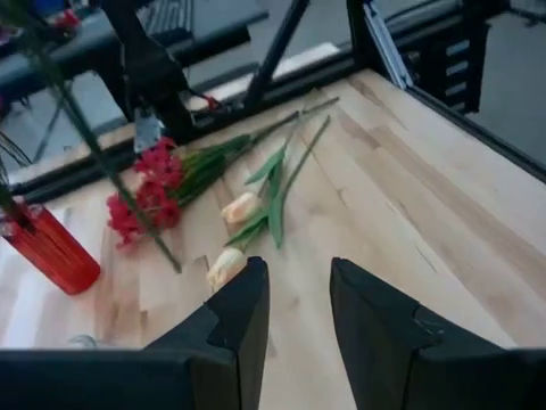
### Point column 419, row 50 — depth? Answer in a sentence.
By my estimate, point column 419, row 50 is 66.6 centimetres from the camera.

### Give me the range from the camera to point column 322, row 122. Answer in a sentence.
Point column 322, row 122 has a depth from the camera of 58.0 centimetres.

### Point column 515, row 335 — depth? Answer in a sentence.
Along the camera's viewing axis, point column 515, row 335 is 28.8 centimetres out.

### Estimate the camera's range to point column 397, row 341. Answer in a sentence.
Point column 397, row 341 is at a depth of 6.3 centimetres.

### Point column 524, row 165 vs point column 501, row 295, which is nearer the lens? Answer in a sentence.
Of point column 501, row 295 and point column 524, row 165, the one nearer the lens is point column 501, row 295.

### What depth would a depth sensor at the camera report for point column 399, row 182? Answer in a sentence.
The scene depth at point column 399, row 182 is 44.1 centimetres.

